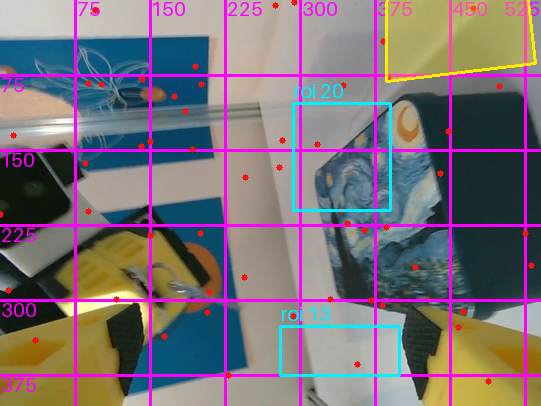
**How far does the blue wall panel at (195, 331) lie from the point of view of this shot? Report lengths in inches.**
That's 29.8 in.

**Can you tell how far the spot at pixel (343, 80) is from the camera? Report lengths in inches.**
The depth is 16.1 in.

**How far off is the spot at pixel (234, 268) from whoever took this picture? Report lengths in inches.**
It's 32.0 in away.

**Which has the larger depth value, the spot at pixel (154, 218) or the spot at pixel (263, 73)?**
My answer is the spot at pixel (263, 73).

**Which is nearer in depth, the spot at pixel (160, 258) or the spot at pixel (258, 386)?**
Closer: the spot at pixel (160, 258)

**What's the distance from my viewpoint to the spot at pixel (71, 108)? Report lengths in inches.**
Around 31.2 in.

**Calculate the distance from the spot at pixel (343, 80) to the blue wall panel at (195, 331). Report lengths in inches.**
Around 24.6 in, point to point.

